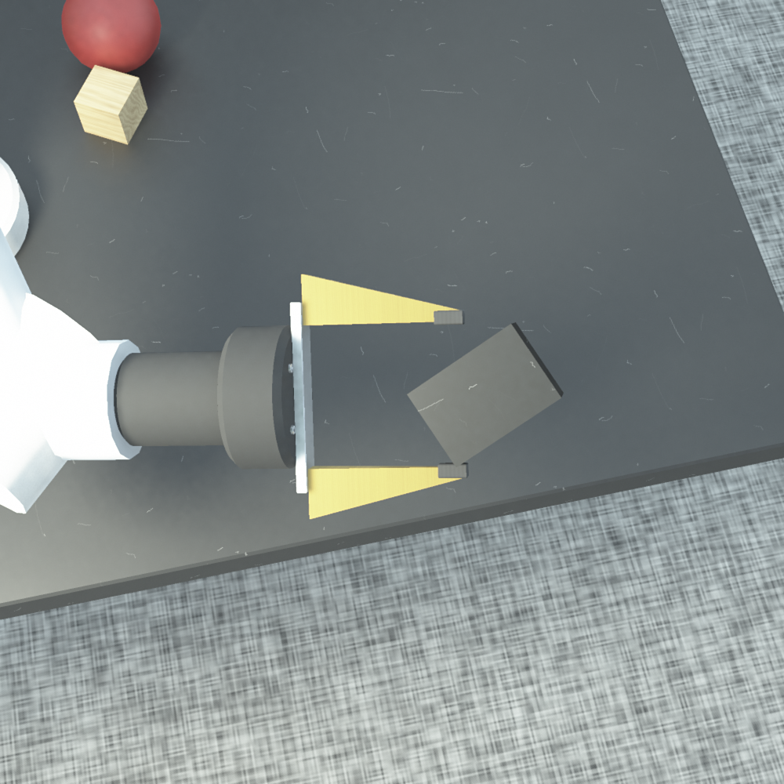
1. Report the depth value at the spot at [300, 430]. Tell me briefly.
Looks like 71.3 centimeters.
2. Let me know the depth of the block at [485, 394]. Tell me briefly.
About 68.7 centimeters from the camera.
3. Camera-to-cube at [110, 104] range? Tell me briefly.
Looks like 99.1 centimeters.
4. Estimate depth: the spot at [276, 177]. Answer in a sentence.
The depth is 100.6 centimeters.
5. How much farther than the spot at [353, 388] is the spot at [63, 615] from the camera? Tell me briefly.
79.5 centimeters.
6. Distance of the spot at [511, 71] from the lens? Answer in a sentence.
That's 104.9 centimeters.
